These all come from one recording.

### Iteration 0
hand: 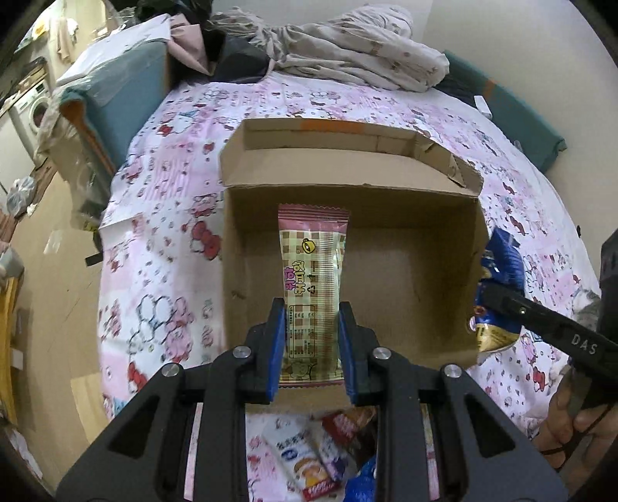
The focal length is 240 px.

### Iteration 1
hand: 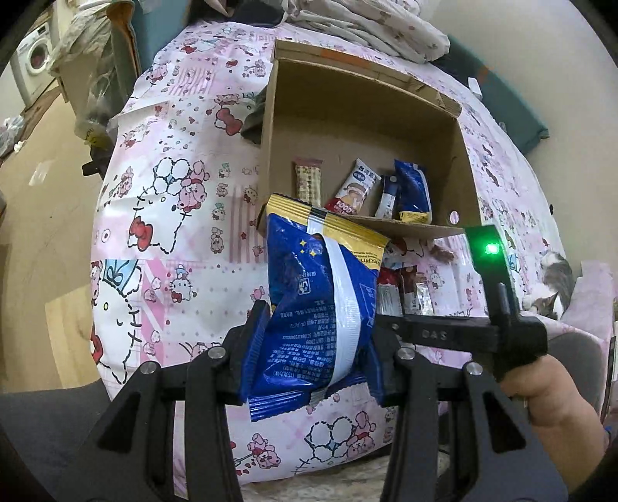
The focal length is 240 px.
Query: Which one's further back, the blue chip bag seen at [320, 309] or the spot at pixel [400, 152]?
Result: The spot at pixel [400, 152]
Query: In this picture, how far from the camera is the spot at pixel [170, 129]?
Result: Approximately 28.7 centimetres
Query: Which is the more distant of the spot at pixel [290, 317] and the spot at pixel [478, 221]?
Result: The spot at pixel [478, 221]
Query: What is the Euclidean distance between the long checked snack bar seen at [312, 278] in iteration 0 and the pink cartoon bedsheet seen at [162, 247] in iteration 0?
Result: Approximately 27.6 centimetres
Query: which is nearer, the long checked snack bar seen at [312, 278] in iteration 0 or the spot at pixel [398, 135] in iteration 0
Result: The long checked snack bar seen at [312, 278] in iteration 0
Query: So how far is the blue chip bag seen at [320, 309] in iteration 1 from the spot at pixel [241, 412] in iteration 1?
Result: Approximately 18.0 centimetres
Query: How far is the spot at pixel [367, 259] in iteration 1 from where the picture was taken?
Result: Approximately 12.6 centimetres
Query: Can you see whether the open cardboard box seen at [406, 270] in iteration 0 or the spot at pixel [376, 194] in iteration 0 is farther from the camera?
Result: The open cardboard box seen at [406, 270] in iteration 0
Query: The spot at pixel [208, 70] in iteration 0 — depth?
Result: Approximately 59.8 centimetres
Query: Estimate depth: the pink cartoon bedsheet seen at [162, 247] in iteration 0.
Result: Approximately 29.3 centimetres
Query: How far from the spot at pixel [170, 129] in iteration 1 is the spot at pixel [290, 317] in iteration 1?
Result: Approximately 35.3 centimetres
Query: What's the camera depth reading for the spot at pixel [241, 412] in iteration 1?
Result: Approximately 18.3 centimetres
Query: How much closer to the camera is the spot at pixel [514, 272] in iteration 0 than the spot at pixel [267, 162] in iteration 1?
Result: 5.8 centimetres
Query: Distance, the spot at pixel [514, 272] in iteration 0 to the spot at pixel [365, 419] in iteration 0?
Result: Approximately 20.4 centimetres
